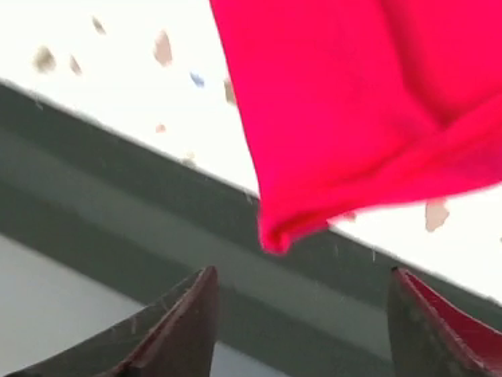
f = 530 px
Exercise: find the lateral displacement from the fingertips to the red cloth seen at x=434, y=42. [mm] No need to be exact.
52 millimeters right
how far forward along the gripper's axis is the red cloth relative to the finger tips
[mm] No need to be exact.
105 millimeters
